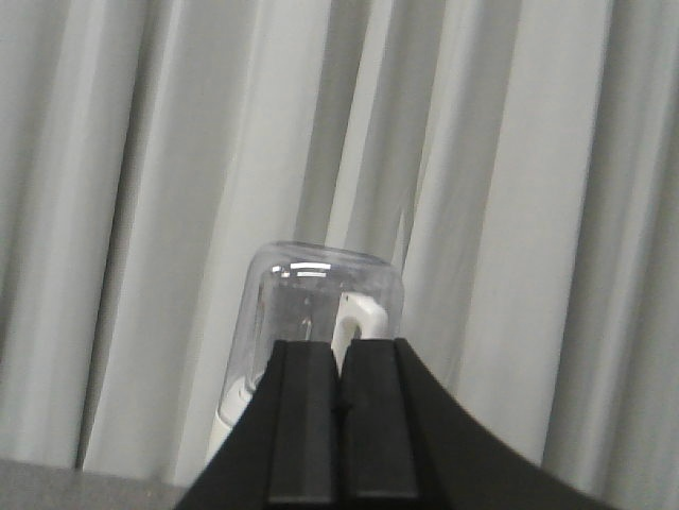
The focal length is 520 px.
| lens-to-point (277, 109) distance | 72 cm. |
| point (285, 405) distance from lens | 9 cm. |
| depth reading for point (457, 202) | 77 cm. |
| point (567, 414) depth (from camera) | 78 cm. |
| Distance (point (160, 17), point (567, 414)) | 81 cm. |
| sensor-to-point (608, 461) distance | 82 cm. |
| est. distance point (277, 109) to point (608, 461) | 73 cm. |
| camera-to-point (160, 17) distance | 73 cm. |
